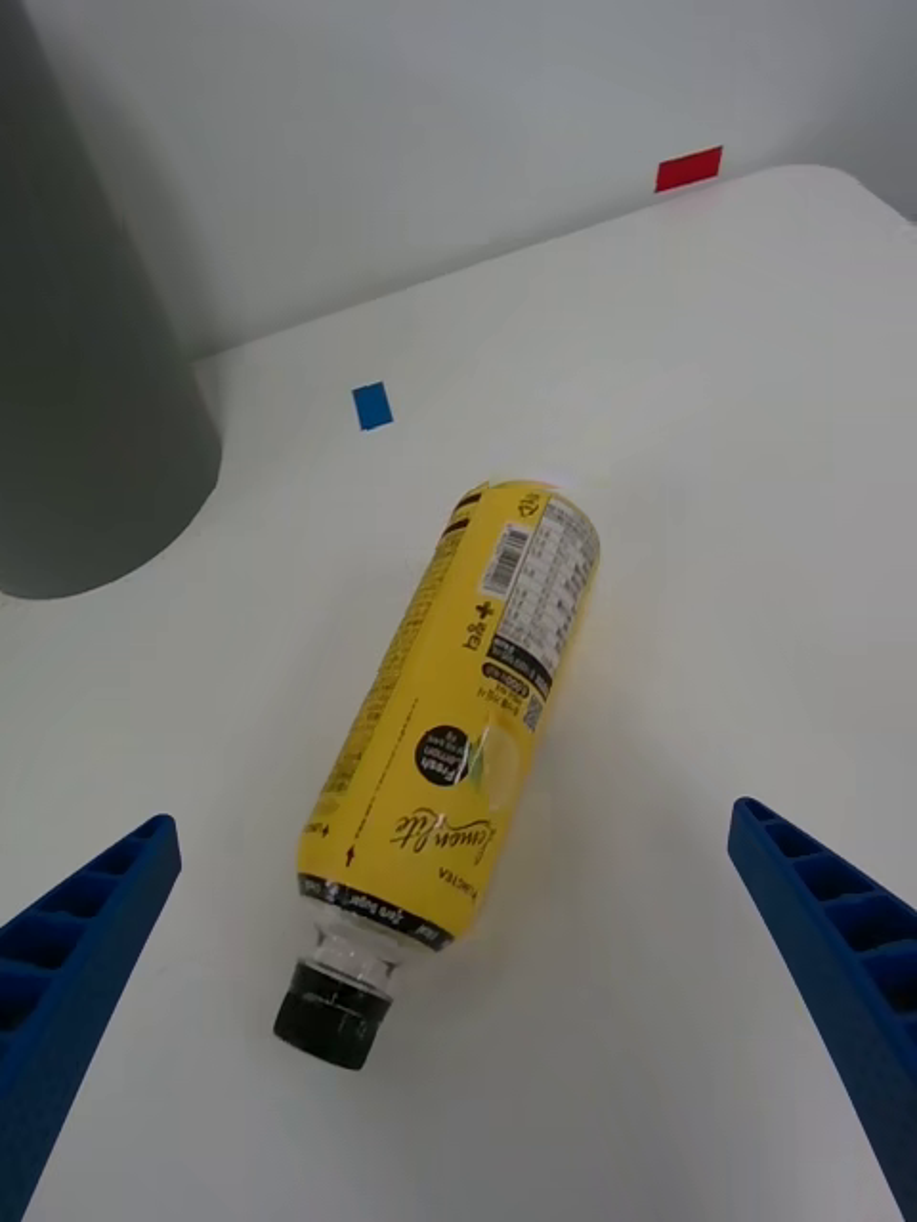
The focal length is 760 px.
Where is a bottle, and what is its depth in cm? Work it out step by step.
Position in the image: (442, 755)
Opposite edges: (306, 1051), (562, 497)
Span in the image = √((562 − 306)² + (1051 − 497)²) = 610 px
Physical span ≈ 20.4 cm
Distance = focal length × physical span / span in the image = 760 × 20.4 / 610 = 25.4 cm
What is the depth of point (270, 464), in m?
0.419
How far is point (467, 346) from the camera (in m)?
0.443
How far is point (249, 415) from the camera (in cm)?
44.6
